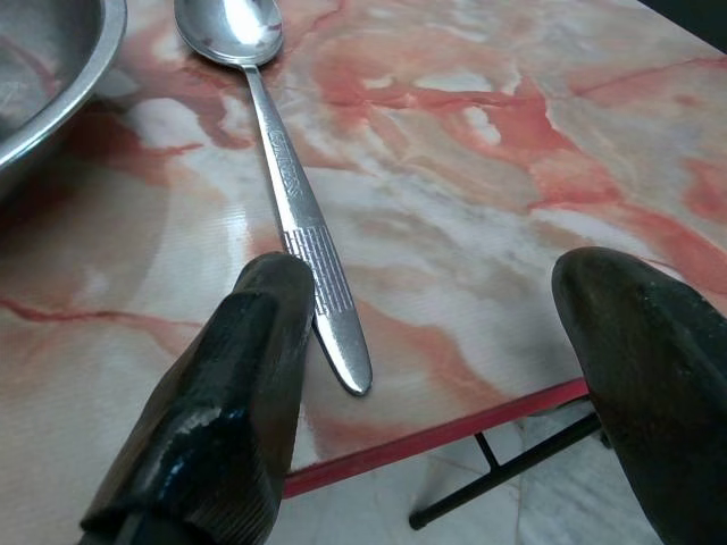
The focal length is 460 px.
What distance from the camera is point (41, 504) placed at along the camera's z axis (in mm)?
80

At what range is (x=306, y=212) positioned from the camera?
0.418ft

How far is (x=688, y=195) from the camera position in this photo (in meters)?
0.167

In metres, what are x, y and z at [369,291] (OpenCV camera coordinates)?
(0.002, 0.005, 0.118)

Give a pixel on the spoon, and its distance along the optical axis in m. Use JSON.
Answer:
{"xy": [285, 170], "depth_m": 0.136}

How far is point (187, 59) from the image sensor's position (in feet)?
0.566

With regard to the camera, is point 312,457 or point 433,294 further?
point 433,294

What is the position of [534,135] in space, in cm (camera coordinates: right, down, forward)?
(6.6, -5.2, 17.7)

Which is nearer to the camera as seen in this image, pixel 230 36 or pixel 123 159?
pixel 123 159

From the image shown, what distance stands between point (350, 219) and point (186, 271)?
4.7 cm

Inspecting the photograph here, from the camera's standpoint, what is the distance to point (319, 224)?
0.126 metres

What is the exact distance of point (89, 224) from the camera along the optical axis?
118 mm

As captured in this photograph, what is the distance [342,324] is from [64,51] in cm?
11.5

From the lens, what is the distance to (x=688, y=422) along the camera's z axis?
0.061 m

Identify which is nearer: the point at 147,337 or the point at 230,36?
the point at 147,337

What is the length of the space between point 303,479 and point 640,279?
0.238ft

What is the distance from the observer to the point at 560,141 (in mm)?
178

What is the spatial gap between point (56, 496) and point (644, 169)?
0.658 feet
